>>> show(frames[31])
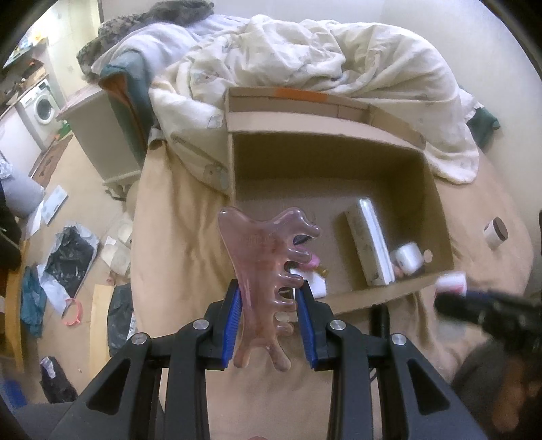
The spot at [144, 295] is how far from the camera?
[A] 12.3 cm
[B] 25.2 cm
[B] 25.2 cm
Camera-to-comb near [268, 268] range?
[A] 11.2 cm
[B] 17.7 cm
[A] 11.2 cm
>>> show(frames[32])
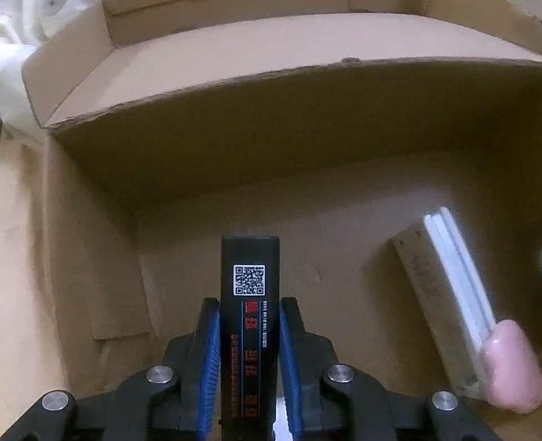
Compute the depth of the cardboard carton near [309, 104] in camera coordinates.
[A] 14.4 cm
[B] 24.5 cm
[A] 14.4 cm
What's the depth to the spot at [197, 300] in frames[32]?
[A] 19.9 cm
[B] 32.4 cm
[A] 19.9 cm
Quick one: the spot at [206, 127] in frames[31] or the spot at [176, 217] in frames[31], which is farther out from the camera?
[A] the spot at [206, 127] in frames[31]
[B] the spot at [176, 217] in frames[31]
[B] the spot at [176, 217] in frames[31]
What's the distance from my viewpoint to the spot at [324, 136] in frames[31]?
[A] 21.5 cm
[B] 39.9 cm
[A] 21.5 cm
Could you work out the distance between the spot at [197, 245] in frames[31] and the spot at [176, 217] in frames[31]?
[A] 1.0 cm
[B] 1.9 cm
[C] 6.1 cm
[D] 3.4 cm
[C] 6.1 cm
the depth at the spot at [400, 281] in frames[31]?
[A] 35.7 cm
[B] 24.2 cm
[B] 24.2 cm
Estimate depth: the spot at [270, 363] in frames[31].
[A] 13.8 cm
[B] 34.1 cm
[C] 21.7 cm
[C] 21.7 cm
